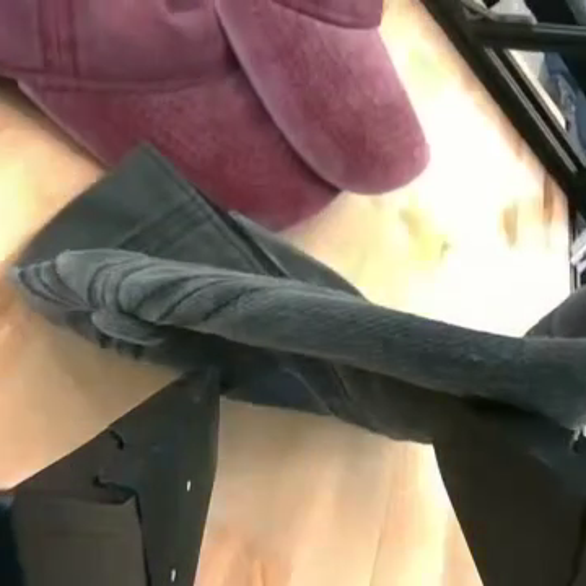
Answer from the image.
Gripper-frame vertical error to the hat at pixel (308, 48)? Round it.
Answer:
Up: 8 cm.
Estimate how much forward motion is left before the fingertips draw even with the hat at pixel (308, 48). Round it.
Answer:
14 cm.
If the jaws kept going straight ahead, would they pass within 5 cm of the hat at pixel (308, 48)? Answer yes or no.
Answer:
No.
